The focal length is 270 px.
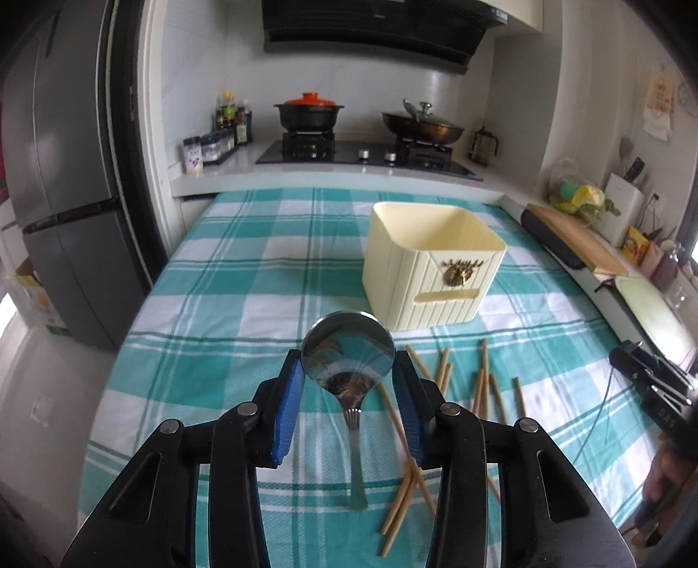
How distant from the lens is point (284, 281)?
40.8cm

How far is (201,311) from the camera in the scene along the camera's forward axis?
1.128 ft

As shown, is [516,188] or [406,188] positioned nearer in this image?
[406,188]

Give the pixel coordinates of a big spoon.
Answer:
(348,356)

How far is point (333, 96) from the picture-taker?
98.4cm

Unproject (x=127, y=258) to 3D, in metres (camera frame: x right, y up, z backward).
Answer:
(-0.742, 0.103, -0.683)

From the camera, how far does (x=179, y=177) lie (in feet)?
2.096

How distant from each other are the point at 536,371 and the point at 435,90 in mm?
1264

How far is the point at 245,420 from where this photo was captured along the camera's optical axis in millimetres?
69

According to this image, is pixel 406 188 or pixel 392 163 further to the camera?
pixel 392 163

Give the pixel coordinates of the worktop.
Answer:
(244, 306)

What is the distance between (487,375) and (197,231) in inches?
23.50

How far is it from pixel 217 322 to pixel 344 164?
0.604 metres

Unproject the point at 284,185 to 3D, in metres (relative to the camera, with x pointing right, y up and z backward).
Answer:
(-0.170, 0.282, -0.679)

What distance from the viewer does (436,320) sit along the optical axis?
1.150 ft

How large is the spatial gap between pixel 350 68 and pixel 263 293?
1.118 meters

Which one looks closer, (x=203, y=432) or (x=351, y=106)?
(x=203, y=432)

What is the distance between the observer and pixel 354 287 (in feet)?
1.344

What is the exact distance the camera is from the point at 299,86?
936 mm
